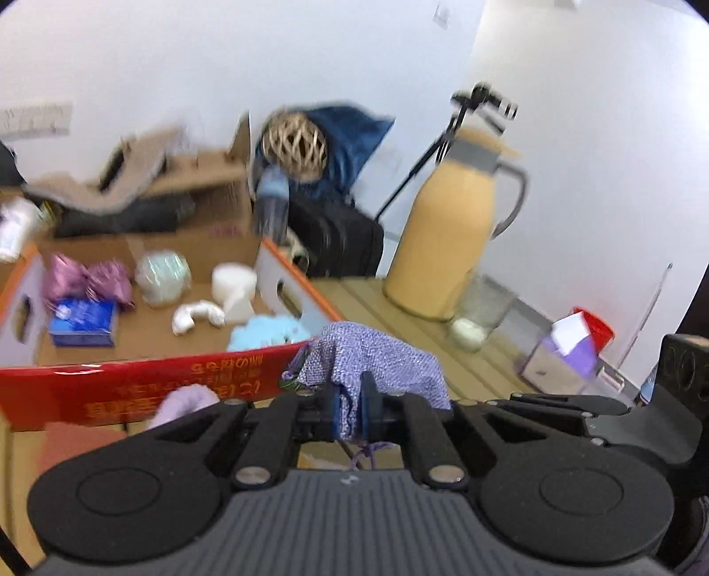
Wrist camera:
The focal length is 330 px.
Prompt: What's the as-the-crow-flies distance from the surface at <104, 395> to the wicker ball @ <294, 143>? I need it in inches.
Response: around 30.6 inches

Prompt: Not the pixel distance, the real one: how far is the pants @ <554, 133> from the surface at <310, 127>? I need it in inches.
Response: I can't see the pants here.

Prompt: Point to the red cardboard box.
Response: <132, 383>

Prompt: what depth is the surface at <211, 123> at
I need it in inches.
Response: around 30.3 inches

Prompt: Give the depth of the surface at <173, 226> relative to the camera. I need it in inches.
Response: around 16.6 inches

